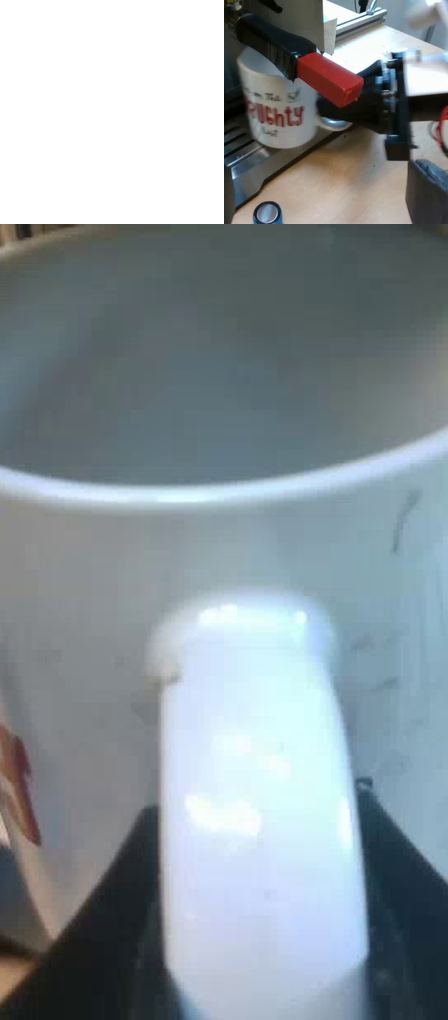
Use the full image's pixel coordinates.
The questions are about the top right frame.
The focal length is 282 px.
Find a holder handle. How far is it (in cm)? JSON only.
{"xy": [273, 44], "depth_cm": 20.8}
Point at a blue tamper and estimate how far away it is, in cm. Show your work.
Pixel: (268, 213)
Edge pixels: (253, 212), (281, 212)
Apparent size = 281 − 253 = 28 px
True size ≈ 2.4 cm
Depth = focal length × true size / apparent size = 282 × 2.4 / 28 = 24.2 cm
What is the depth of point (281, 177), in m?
0.358
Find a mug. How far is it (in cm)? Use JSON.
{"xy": [280, 112], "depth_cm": 27.9}
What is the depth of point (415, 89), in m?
0.249
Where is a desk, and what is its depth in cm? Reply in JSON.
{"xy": [348, 186], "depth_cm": 35.3}
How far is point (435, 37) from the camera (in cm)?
137.5
